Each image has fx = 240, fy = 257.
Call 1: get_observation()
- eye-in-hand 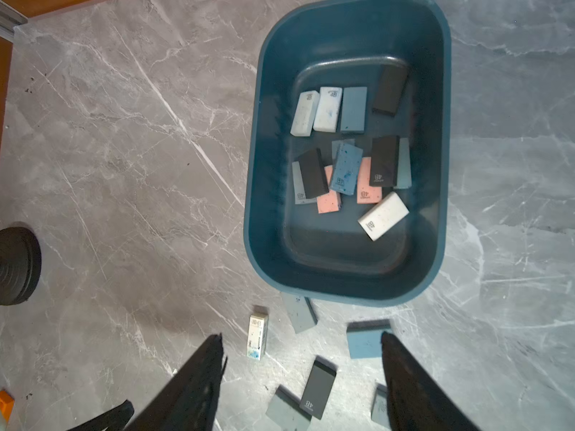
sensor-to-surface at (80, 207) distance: 38.4 centimetres
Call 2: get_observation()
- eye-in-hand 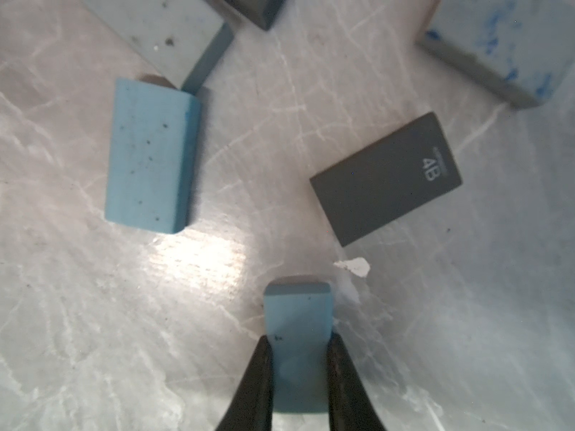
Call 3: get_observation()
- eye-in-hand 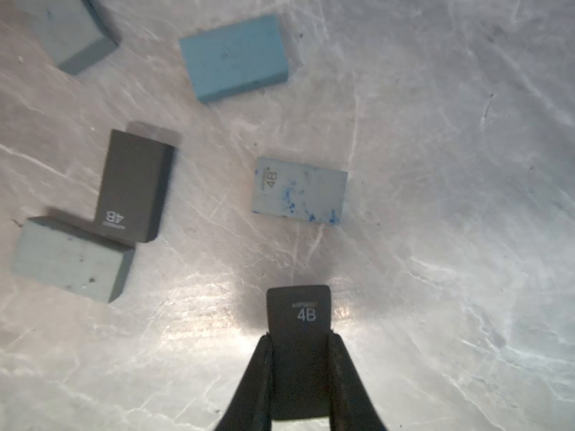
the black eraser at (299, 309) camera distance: 9.1 centimetres
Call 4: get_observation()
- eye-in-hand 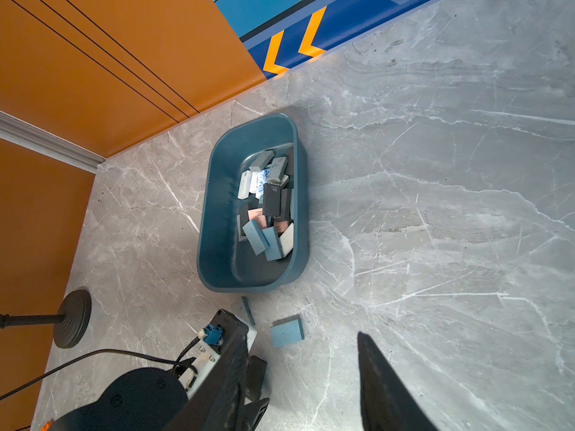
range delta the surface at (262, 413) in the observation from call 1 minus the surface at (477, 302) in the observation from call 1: 5.9 centimetres
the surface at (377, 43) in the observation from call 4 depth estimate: 39.3 centimetres
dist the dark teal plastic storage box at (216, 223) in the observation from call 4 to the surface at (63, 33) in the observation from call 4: 42.3 centimetres
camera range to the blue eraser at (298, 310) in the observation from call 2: 8.8 centimetres
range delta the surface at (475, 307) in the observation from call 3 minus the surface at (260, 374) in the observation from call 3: 5.8 centimetres
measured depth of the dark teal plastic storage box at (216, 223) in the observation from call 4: 39.8 centimetres
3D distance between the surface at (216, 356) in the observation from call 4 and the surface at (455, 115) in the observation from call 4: 39.2 centimetres
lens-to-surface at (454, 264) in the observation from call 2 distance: 9.0 centimetres
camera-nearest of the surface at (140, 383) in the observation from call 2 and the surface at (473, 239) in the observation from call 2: the surface at (473, 239) in the observation from call 2
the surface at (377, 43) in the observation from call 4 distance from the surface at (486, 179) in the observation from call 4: 27.5 centimetres
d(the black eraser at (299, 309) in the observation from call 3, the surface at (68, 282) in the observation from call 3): 10.8 centimetres
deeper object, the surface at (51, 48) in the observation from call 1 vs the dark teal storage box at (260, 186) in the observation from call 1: the surface at (51, 48) in the observation from call 1
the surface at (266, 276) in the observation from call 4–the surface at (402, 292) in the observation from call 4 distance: 19.1 centimetres
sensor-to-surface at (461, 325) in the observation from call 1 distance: 22.0 centimetres
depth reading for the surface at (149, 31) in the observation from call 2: 7.5 centimetres
